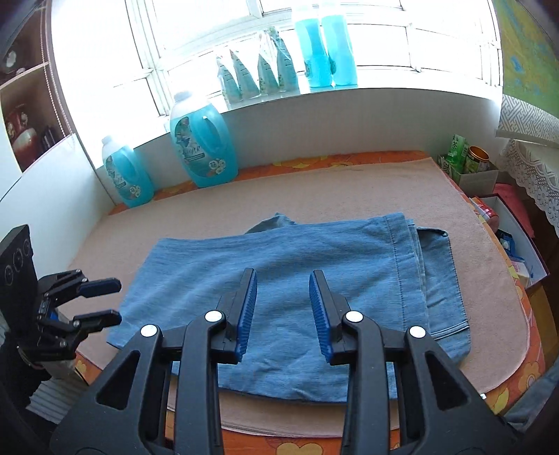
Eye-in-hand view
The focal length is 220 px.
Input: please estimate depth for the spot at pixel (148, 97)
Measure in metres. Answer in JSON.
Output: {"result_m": 0.997}
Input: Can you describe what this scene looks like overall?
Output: A piece of blue denim clothing is spread out on a table with a beige cover and an orange patterned border. Blue bottles and several pouches stand near a bright window behind it, and boxes of small items sit on the right. Black gripper fingers reach in from the bottom, and another black robotic gripper is visible on the left.
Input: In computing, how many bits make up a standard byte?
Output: Eight bits
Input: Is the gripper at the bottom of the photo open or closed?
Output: The gripper is open.
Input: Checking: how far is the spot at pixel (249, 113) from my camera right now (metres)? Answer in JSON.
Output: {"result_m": 0.504}
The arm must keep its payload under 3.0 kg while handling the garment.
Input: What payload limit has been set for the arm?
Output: The payload limit is 3.0 kg.
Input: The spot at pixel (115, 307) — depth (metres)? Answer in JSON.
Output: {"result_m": 0.304}
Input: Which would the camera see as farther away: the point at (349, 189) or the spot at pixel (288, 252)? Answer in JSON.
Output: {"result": "point at (349, 189)"}
